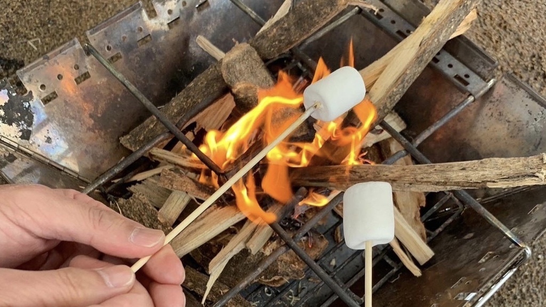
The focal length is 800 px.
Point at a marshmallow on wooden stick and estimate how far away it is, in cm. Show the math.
Position in the image: (316, 107)
Edge pixels: (131, 267), (359, 73)
Size in pixels = √((359 - 131)² + (267 - 73)²) = 299 px
True size ≈ 19.4 cm
Depth = focal length × true size / size in pixels = 800 × 19.4 / 299 = 51.9 cm
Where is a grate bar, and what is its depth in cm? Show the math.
Position in the image: (460, 193)
Edge pixels: (382, 123), (530, 254)
Size in pixels = √((530 - 382)² + (254 - 123)²) = 198 px
True size ≈ 13.5 cm
Depth = focal length × true size / size in pixels = 800 × 13.5 / 198 = 54.5 cm
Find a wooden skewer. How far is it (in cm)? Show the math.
Position in the image: (229, 183)
Edge pixels: (133, 270), (319, 103)
Size in pixels = √((319 - 133)² + (270 - 103)²) = 250 px
True size ≈ 15.6 cm
Depth = focal length × true size / size in pixels = 800 × 15.6 / 250 = 49.9 cm
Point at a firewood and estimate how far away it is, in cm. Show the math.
Position in the image: (253, 84)
Edge pixels: (201, 37), (306, 140)
Size in pixels = √((306 - 201)² + (140 - 37)²) = 147 px
True size ≈ 10.5 cm
Depth = focal length × true size / size in pixels = 800 × 10.5 / 147 = 57.1 cm
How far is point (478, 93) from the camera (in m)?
0.573
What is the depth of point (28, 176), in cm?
55.8
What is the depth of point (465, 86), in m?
0.579
